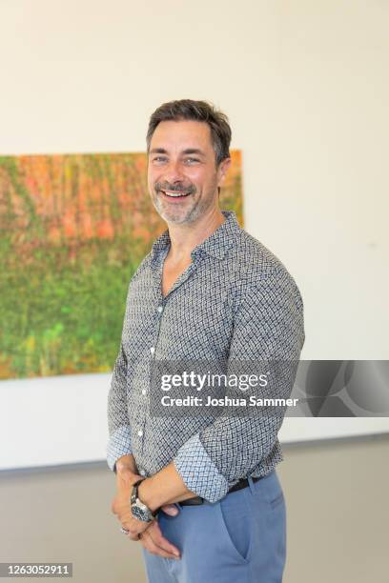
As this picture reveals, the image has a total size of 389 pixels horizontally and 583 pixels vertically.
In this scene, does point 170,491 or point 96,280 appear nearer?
point 170,491

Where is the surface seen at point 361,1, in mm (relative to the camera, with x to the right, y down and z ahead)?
(1168, -2027, 4340)

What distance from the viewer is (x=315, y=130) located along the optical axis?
430 cm

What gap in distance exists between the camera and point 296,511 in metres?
3.40

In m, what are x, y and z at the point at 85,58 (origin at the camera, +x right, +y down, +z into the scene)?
(-0.70, -1.50, 3.99)

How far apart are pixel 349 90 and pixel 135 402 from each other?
3477mm

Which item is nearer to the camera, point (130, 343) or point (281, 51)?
point (130, 343)

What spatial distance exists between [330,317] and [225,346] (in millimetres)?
3147

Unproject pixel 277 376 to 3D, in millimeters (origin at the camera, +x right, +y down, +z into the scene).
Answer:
(179, 183, 1331)

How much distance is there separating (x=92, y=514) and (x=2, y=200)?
2.01m

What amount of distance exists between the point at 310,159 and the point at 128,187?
4.19ft

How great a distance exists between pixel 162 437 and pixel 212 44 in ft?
11.0

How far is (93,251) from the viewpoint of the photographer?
4.08 m

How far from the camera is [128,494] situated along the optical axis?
1.48 m

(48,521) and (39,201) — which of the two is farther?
(39,201)

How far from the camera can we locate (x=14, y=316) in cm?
400

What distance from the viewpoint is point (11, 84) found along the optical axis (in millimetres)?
3922

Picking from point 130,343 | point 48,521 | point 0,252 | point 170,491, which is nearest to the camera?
point 170,491

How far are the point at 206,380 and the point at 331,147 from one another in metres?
3.30

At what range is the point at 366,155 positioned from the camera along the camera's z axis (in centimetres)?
441

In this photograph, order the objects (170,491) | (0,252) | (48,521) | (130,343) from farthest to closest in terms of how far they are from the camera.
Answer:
(0,252) → (48,521) → (130,343) → (170,491)

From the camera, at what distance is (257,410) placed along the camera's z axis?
4.33 ft

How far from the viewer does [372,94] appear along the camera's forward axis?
4.40 meters
